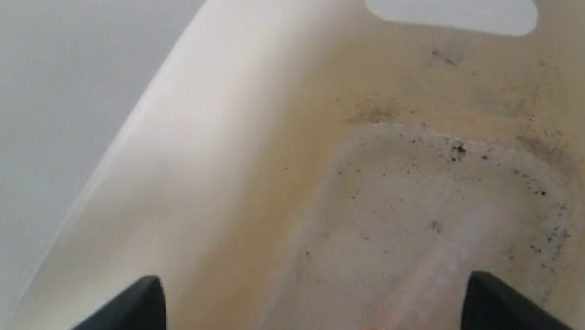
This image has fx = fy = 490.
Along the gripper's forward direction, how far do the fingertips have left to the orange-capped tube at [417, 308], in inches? The orange-capped tube at [417, 308]: 4.7 in.
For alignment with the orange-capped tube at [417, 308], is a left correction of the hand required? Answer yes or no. no
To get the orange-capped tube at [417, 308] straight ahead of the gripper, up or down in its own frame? Go down.
